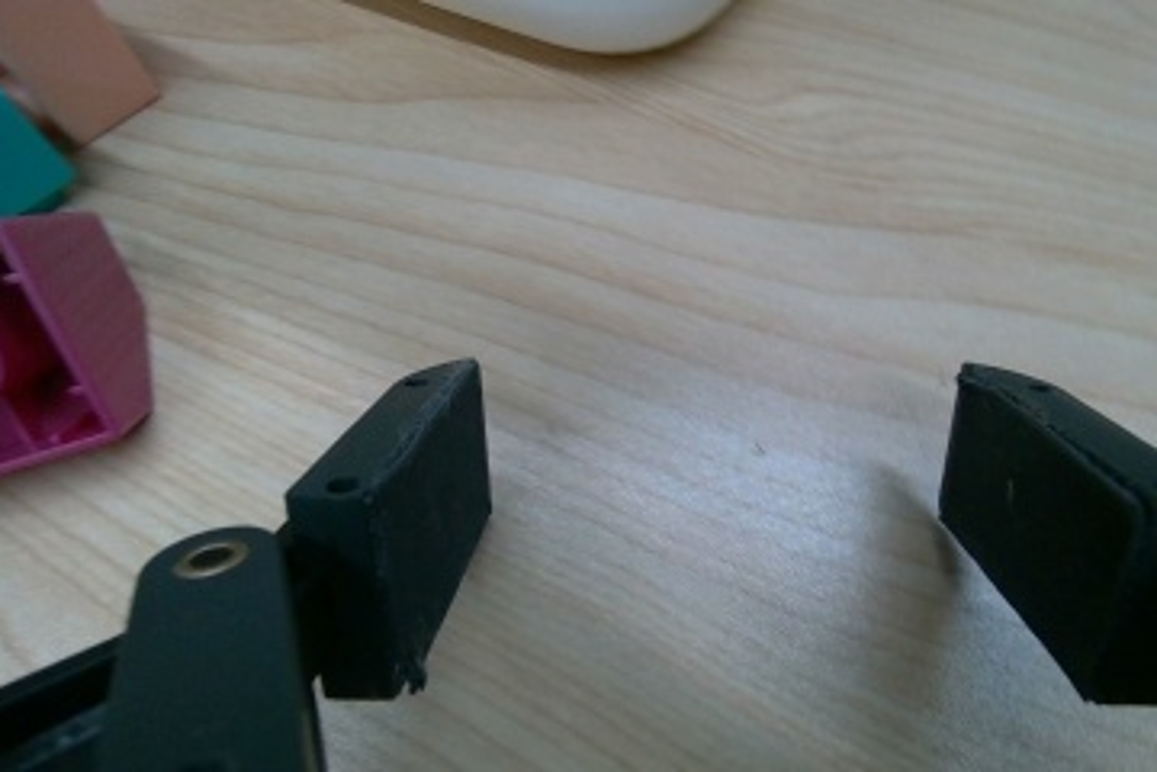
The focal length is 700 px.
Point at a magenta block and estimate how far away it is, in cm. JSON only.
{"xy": [49, 342], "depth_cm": 10.0}
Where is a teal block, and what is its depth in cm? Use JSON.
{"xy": [14, 152], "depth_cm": 11.8}
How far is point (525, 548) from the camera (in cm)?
10.2
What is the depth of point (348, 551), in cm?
6.2
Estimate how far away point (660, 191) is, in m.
0.137
